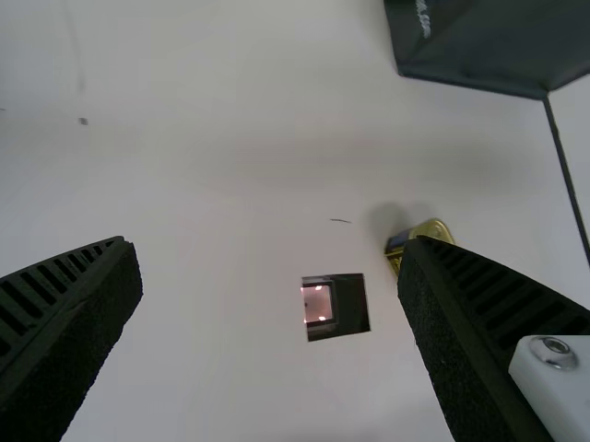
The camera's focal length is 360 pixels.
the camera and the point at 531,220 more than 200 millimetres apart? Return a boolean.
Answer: true
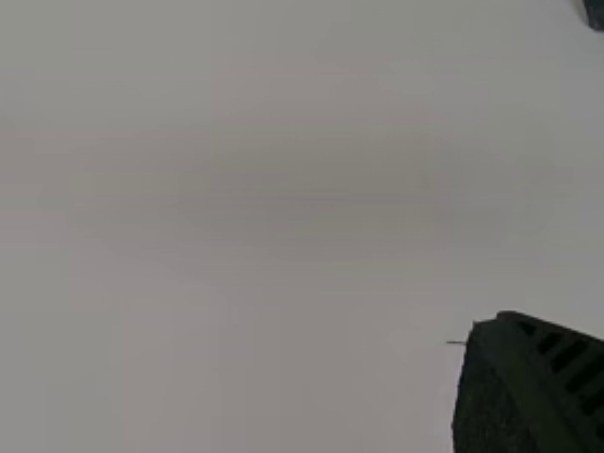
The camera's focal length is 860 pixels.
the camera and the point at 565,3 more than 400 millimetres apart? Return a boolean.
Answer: true
